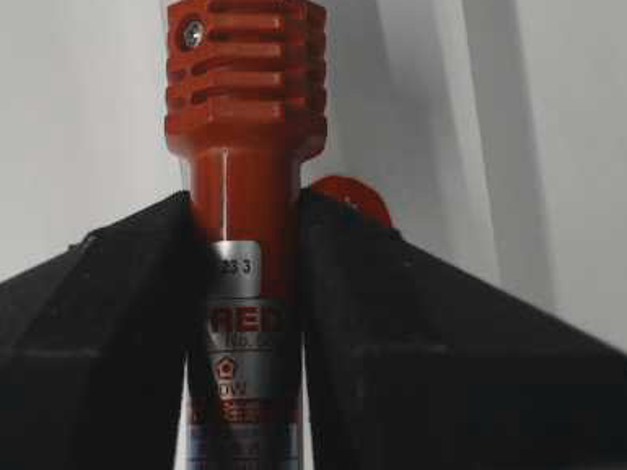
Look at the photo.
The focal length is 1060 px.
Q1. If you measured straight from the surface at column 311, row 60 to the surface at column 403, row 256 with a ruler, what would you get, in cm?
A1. ~5.0 centimeters

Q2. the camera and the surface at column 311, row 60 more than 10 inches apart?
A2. no

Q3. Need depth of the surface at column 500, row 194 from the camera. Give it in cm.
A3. ~21.0 centimeters

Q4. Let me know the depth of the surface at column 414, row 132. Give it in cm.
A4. ~18.9 centimeters

